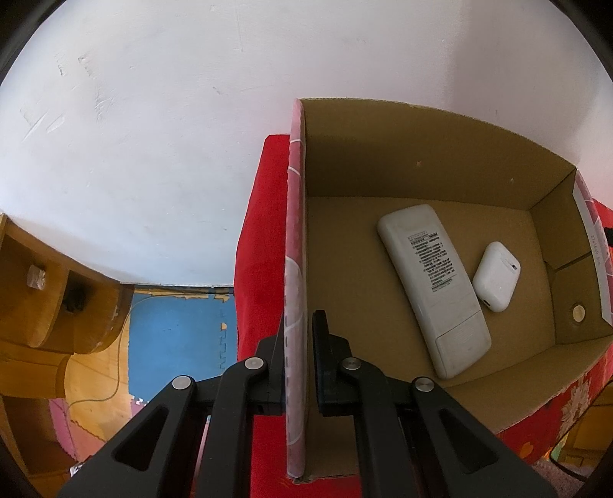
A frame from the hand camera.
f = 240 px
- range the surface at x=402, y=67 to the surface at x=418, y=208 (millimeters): 139
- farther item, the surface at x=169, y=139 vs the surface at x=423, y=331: surface at x=169, y=139
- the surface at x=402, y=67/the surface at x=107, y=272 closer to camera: surface at x=402, y=67
